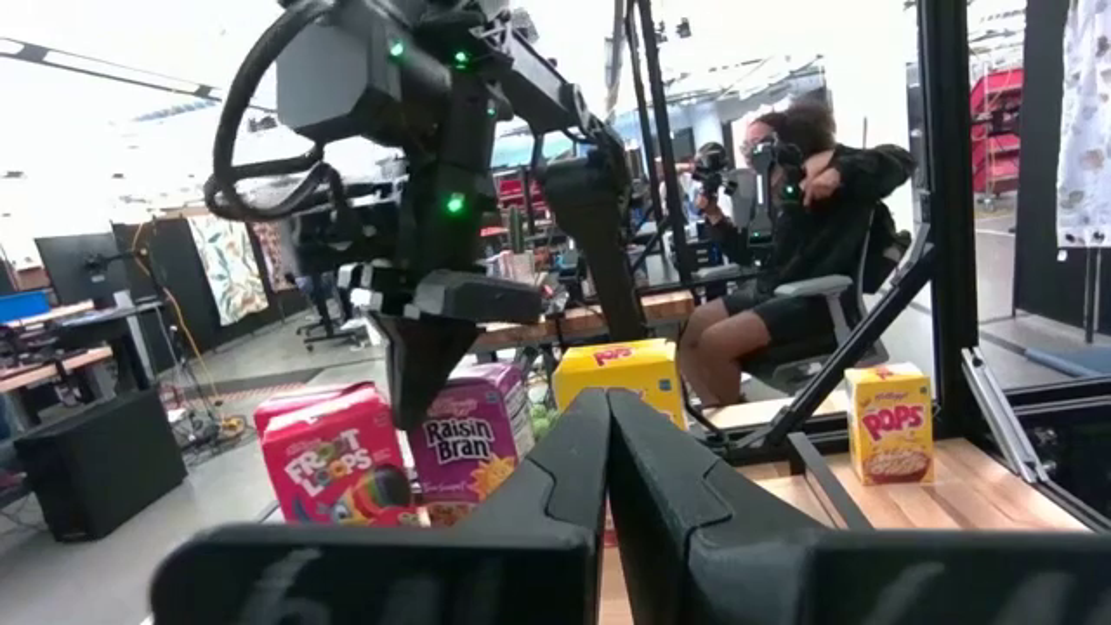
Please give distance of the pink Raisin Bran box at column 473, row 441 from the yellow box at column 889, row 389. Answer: 46 centimetres.
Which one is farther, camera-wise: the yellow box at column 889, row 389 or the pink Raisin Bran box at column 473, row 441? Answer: The yellow box.
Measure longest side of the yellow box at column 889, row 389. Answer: 13 centimetres.
